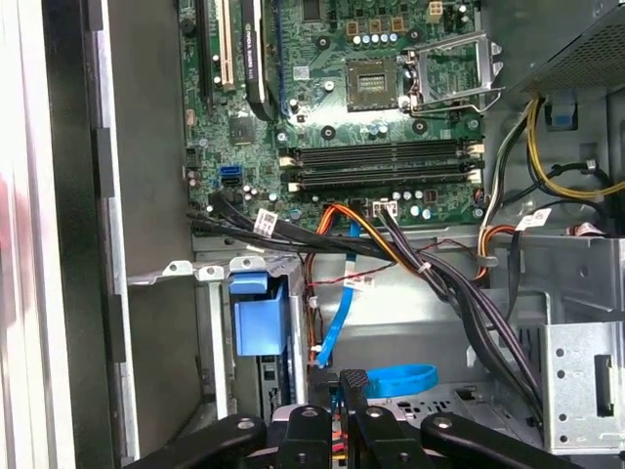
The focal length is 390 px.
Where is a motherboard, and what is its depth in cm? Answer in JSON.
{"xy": [309, 116], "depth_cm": 32.1}
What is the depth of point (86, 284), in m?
0.171
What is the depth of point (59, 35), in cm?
16.9
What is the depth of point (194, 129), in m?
0.325
